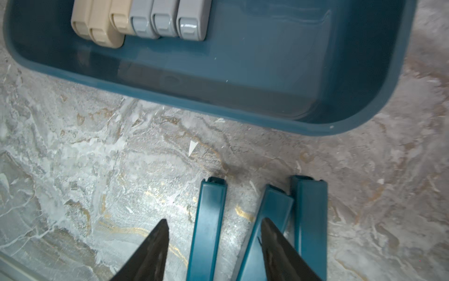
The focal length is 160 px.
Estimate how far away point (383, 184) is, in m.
0.163
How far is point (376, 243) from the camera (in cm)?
16.1
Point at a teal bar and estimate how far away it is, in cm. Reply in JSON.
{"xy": [212, 190], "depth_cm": 15.8}
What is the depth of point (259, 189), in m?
0.182
